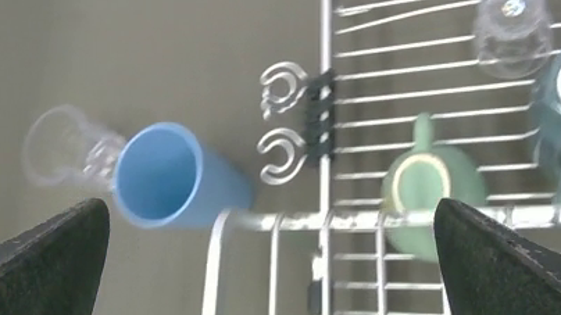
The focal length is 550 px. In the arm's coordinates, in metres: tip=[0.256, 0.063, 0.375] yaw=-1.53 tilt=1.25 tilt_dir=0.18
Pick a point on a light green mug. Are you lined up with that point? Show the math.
Light green mug: pixel (431, 172)
Where the gripper would land if lowered vertically: (433, 294)
Error right in the image ~ 0.017 m
Error up in the image ~ 0.078 m
Image right, in the arm's axes = (cos(yaw), sin(yaw)) = (cos(-1.53), sin(-1.53)) = (0.041, -0.999)
Image up, in the arm's axes = (-sin(yaw), cos(yaw)) = (0.999, 0.041)
Move = error right * image right + error up * image up = 0.017 * (0.041, -0.999) + 0.078 * (0.999, 0.041) = (0.079, -0.014) m
Goal = tip + move = (0.256, 0.063) + (0.079, -0.014) = (0.335, 0.049) m
Length of the move = sqrt(0.079**2 + (-0.014)**2) = 0.080 m
Lined up (within 0.02 m)? 0.080 >= 0.02, so no
